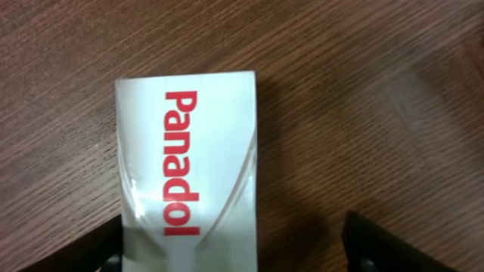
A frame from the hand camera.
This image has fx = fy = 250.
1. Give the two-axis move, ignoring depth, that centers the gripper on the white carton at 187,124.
left: 1.7 centimeters and up: 4.1 centimeters
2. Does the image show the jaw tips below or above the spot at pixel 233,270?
above
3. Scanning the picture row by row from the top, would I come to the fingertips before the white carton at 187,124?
no
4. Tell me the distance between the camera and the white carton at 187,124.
7.9 centimeters
